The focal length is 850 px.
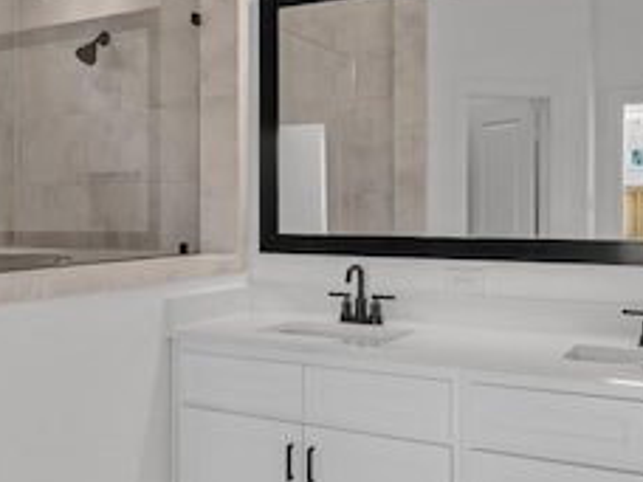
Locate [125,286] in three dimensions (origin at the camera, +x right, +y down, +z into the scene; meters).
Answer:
(-0.60, 0.14, 2.51)

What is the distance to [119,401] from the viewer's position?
8.13 feet

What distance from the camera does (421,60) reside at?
9.57ft

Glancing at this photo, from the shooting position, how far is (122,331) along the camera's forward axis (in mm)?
2496

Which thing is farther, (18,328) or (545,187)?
(545,187)

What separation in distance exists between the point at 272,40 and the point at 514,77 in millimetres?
864

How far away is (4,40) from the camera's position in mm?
2084

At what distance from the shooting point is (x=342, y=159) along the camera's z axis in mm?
3025

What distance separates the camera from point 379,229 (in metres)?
2.99

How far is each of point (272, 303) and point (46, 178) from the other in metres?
1.13

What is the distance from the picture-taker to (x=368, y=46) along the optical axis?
117 inches

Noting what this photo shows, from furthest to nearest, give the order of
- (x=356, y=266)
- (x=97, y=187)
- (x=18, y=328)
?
1. (x=356, y=266)
2. (x=97, y=187)
3. (x=18, y=328)

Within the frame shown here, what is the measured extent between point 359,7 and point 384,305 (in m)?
1.03

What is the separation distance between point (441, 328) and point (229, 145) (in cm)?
98

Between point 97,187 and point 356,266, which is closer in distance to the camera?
point 97,187

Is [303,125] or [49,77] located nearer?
[49,77]

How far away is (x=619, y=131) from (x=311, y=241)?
40.8 inches

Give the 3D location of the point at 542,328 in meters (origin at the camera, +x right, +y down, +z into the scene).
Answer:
(0.65, 0.26, 2.78)

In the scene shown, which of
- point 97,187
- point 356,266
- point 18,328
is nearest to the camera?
point 18,328

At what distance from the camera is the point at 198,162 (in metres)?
3.16

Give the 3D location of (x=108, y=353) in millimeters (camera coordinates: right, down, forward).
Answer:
(-628, 330, 2428)

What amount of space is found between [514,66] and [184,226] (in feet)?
4.04

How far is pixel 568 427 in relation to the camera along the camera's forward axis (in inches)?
88.7
